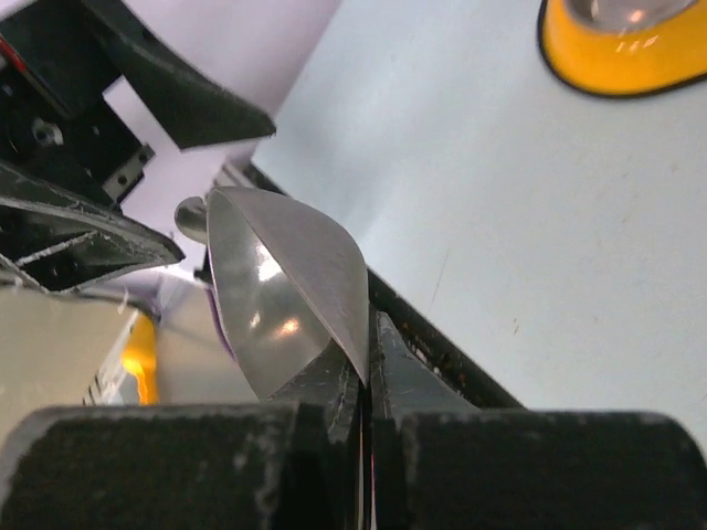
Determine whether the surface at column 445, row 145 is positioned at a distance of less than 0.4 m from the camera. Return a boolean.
False

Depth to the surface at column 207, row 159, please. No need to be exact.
About 0.81 m

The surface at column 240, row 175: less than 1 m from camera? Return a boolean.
True

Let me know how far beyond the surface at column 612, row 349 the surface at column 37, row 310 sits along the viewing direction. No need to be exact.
About 0.38 m

